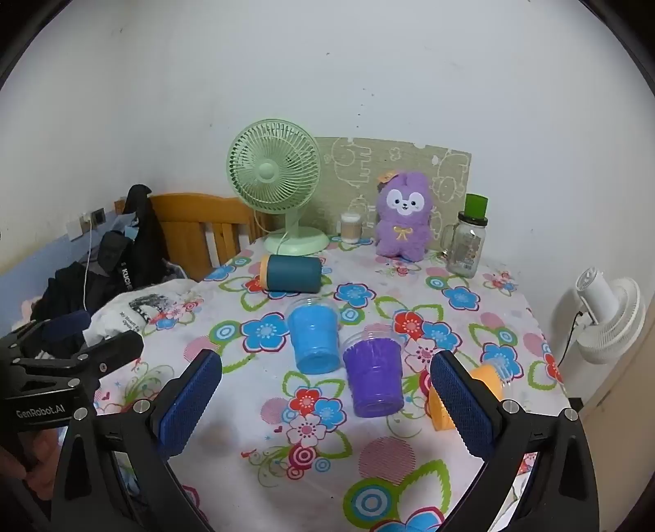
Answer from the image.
how far away is the purple cup seen at [375, 375] from the camera in this shot
No need to be exact. Tell me briefly.
Answer: Approximately 235 mm.
Can you estimate how far the purple cup seen at [375, 375] is from the blue cup seen at [314, 338]? No need to be exact. Answer in a sentence.
Answer: That's roughly 87 mm.
The blue cup seen at [314, 338] and pixel [539, 238]: which of them is farther from the lens? Tell me briefly.
Answer: Probably pixel [539, 238].
distance from camera to pixel [427, 476]? No need to be exact. Answer in a sentence.
Answer: The camera is 180 mm from pixel [427, 476].
how about pixel [149, 182], is it farther than 1400 mm from the camera
Return a boolean.
Answer: False
Say the depth of pixel [241, 197]. No need to be exact. Tell me briefly.
Answer: 545 mm from the camera.
Estimate how far from the lens pixel [159, 111] is. No need to be exact. Answer in a sentence.
Answer: The camera is 676 mm from pixel [159, 111].
